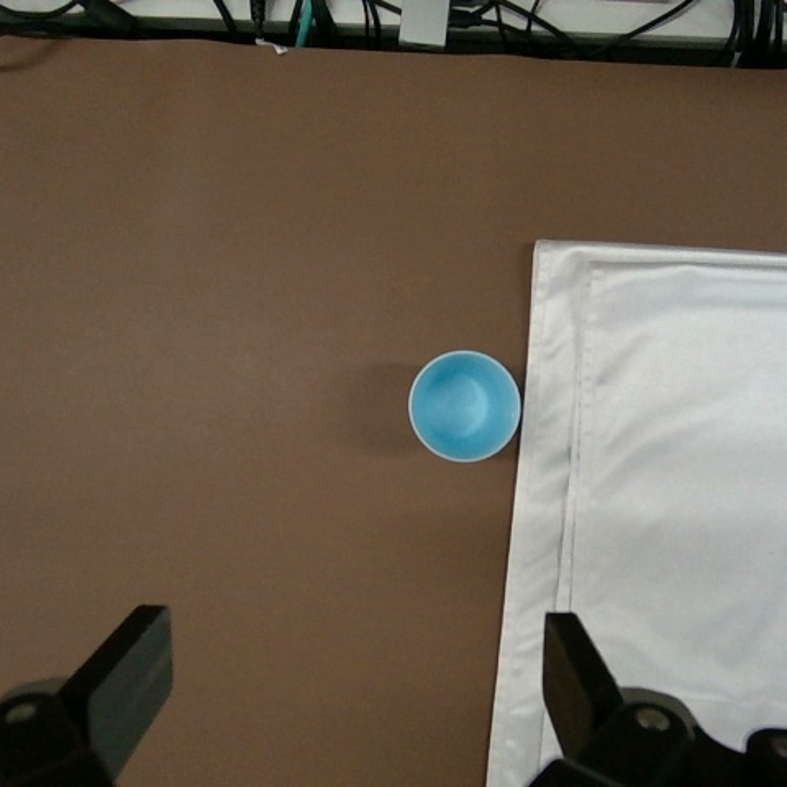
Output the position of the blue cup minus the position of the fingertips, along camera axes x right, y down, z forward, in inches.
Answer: (2.5, -2.4, 13.5)
